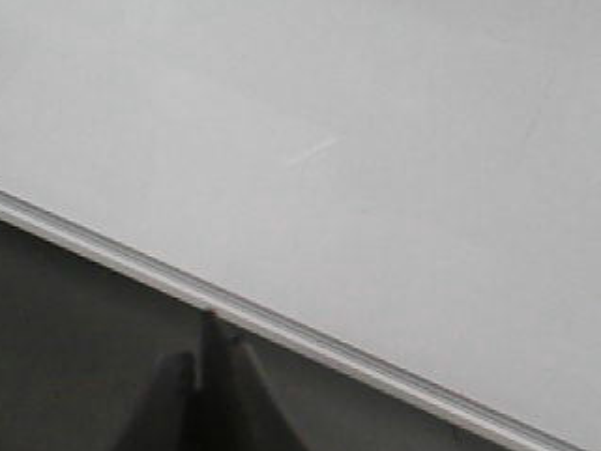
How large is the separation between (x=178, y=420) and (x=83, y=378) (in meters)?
1.136

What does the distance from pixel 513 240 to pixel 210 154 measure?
14.2cm

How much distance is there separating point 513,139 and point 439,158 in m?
0.032

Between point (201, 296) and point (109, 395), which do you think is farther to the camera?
point (109, 395)

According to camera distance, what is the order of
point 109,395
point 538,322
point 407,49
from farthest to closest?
point 109,395
point 538,322
point 407,49

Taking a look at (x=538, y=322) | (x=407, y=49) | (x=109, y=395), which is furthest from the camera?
(x=109, y=395)

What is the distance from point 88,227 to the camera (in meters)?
0.484

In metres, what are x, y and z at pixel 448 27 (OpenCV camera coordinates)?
(0.059, -0.079, 0.374)

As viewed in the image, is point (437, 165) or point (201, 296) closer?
point (437, 165)

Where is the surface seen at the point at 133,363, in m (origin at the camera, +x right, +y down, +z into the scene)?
(-0.216, 0.180, 1.195)

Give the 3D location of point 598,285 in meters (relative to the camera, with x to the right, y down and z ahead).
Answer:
(0.127, 0.025, 0.420)

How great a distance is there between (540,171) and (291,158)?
10.7 cm

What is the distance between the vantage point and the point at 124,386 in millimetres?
1186

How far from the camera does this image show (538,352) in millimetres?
448

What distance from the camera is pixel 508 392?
466 mm

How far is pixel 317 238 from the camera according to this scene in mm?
447

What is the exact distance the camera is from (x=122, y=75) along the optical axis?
1.404ft

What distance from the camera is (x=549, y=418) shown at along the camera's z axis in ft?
1.539

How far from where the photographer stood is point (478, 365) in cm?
46.1

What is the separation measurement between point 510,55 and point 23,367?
95.2 cm

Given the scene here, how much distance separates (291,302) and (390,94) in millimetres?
129

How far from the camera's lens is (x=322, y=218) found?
1.443 feet
